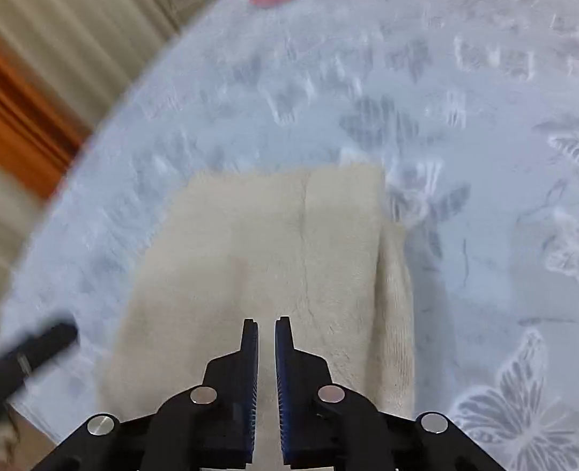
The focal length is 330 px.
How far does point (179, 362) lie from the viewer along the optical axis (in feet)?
0.672

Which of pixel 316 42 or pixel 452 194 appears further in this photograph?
pixel 316 42

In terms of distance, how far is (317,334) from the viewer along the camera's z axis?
0.599 feet

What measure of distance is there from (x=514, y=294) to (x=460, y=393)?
0.084m

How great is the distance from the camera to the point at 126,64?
4.401ft

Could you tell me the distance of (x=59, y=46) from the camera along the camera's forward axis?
99.1 cm

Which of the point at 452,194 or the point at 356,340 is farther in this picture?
the point at 452,194

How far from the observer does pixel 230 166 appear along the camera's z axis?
39.9cm

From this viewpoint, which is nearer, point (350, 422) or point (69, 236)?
point (350, 422)

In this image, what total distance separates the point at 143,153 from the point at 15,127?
88.7cm

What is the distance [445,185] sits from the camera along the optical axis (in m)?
0.278

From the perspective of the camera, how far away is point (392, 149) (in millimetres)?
322

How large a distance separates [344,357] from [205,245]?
149mm

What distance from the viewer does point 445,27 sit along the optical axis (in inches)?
16.73

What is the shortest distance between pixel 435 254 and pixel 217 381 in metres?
0.214

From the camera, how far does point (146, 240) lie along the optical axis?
38.1 centimetres

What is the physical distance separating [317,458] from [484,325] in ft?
0.636

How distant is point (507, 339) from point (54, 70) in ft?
5.194

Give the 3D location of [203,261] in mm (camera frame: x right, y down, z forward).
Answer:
(-66, 20, 252)

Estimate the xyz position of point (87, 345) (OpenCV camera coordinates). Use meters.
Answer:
(-0.242, 0.130, 0.329)

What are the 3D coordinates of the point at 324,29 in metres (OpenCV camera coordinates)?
(0.071, -0.391, 0.542)

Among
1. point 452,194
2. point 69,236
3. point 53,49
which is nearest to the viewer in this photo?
point 452,194

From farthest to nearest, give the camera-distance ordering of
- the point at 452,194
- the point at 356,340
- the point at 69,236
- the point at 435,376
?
the point at 69,236
the point at 452,194
the point at 435,376
the point at 356,340
